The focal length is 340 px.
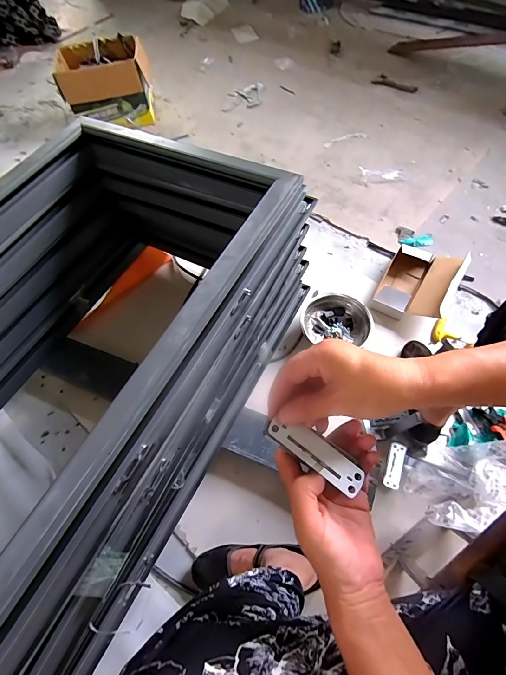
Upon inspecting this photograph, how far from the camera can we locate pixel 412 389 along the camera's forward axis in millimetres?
258

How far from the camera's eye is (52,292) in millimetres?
835

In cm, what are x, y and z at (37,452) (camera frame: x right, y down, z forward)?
(-51.8, 27.8, 80.7)

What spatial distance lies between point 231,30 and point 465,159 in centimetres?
163.7

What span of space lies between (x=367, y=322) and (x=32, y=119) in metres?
1.81

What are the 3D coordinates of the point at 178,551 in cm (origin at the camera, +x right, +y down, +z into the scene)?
(-15.4, 44.5, 69.8)

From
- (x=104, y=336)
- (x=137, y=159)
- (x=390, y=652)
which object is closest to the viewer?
(x=390, y=652)

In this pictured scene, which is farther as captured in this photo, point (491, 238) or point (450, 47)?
point (450, 47)

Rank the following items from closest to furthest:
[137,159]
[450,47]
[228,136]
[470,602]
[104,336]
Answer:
[470,602] → [137,159] → [104,336] → [228,136] → [450,47]

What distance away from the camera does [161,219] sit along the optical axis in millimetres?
871

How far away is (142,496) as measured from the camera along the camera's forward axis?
18.54 inches

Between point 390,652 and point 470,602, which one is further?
point 470,602

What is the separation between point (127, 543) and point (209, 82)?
197.3 centimetres

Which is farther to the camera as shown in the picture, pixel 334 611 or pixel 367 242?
pixel 367 242

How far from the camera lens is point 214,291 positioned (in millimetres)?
474

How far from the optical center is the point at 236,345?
22.96 inches

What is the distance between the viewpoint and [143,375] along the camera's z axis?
41.4 centimetres

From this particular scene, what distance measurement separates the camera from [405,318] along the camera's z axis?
2.982 ft

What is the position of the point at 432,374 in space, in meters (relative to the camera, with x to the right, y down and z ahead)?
(0.140, 0.029, 0.262)

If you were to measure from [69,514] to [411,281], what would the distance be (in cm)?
97.9

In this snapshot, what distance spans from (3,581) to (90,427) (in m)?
0.53

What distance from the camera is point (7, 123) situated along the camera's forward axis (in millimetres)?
1588

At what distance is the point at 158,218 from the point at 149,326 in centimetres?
31.3
